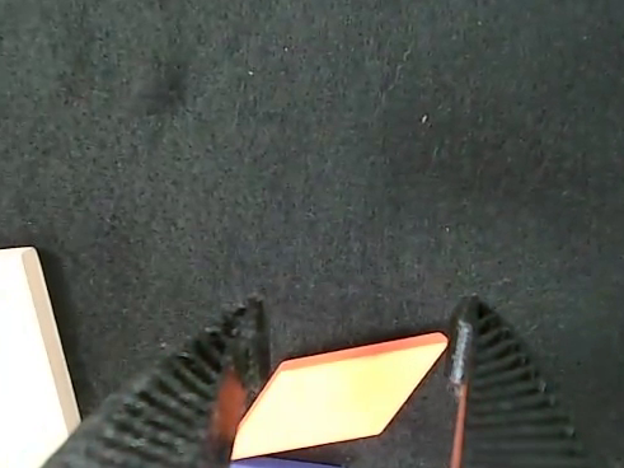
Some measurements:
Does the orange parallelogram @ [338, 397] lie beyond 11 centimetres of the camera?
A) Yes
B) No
A
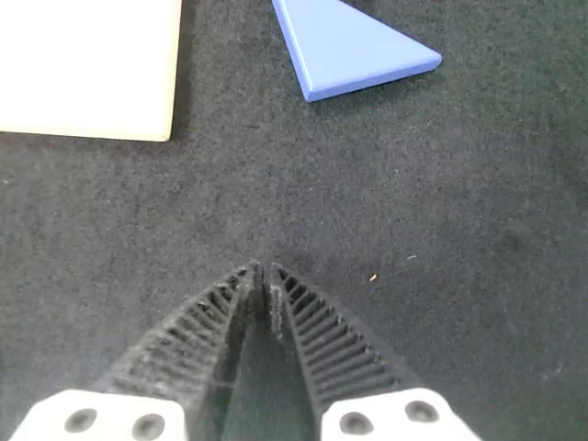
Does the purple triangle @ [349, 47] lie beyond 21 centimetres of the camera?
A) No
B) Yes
A
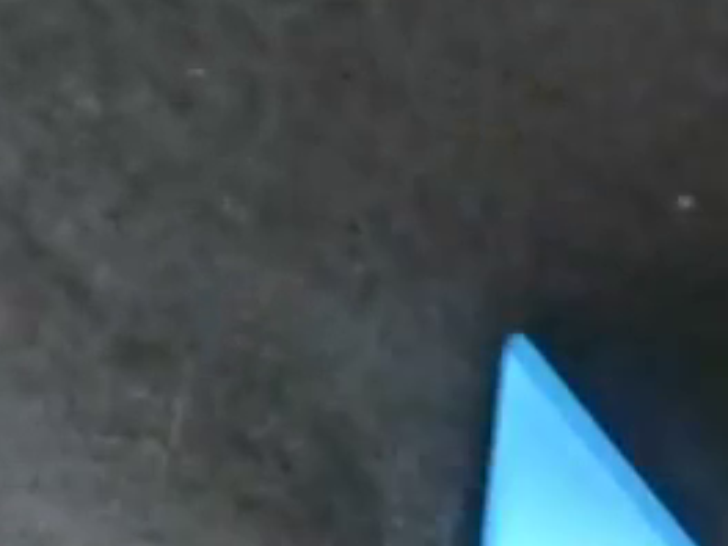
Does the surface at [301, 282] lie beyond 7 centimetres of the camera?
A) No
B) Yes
B
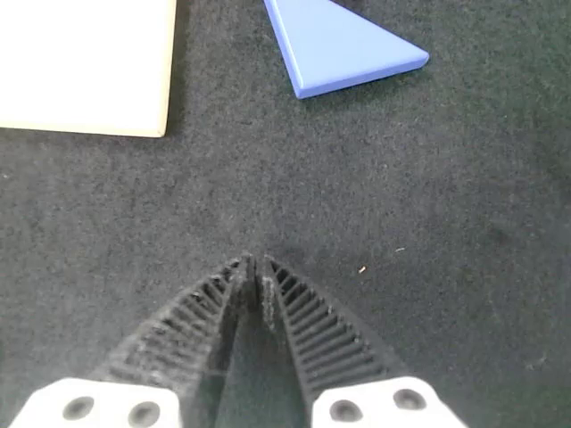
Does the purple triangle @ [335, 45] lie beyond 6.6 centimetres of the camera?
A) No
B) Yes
B
